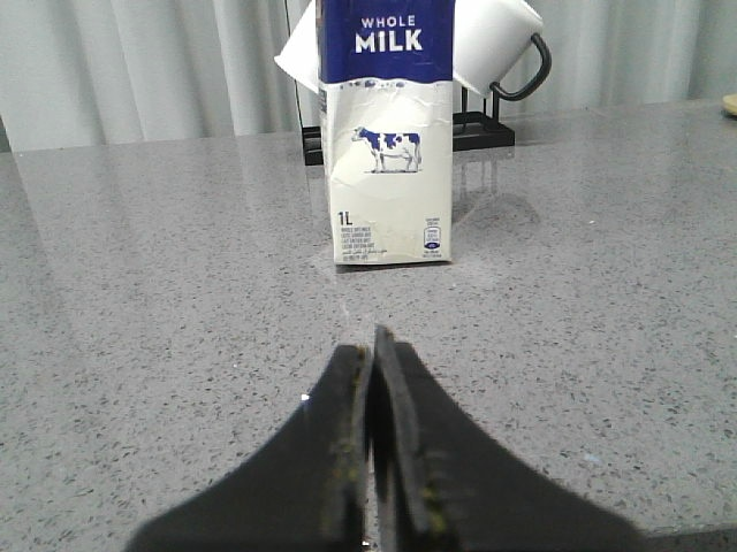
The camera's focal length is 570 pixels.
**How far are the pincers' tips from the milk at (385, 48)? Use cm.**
23 centimeters

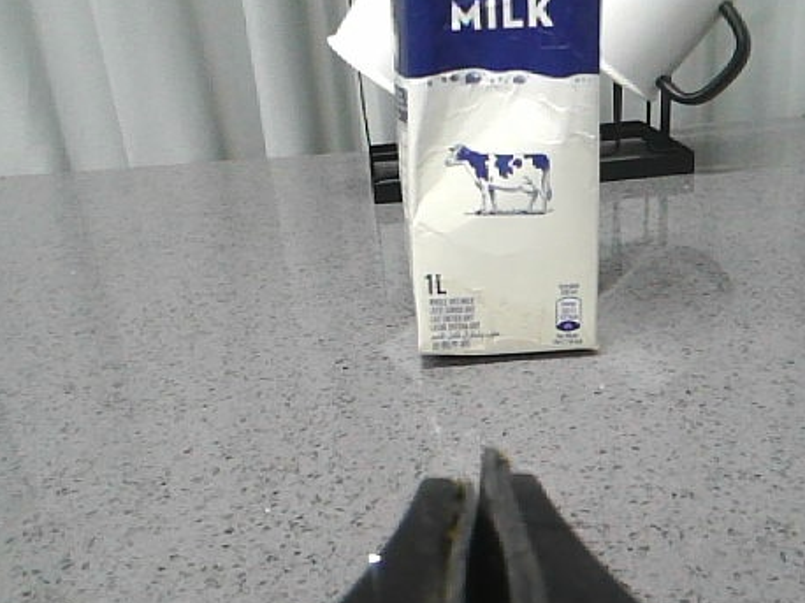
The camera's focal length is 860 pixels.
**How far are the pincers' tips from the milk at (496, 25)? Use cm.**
23 centimeters

